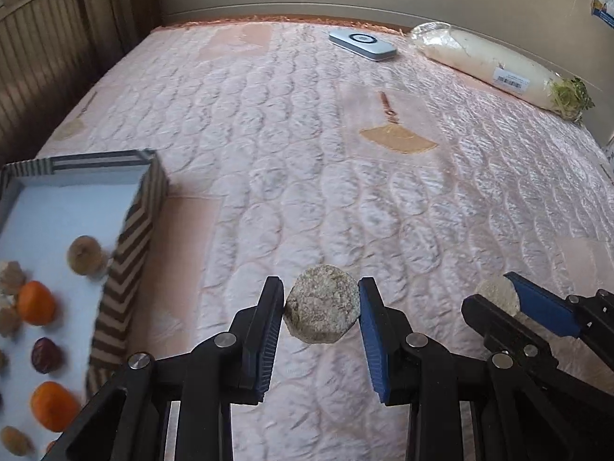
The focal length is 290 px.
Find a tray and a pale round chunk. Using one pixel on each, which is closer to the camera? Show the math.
Tray: at (80, 198), depth ≈ 18.9 cm
Pale round chunk: at (321, 310), depth ≈ 10.7 cm
Depths: 10.7 < 18.9
Closer to the camera: pale round chunk
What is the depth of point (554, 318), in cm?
10.9
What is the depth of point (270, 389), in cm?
13.3
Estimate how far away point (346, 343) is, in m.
0.151
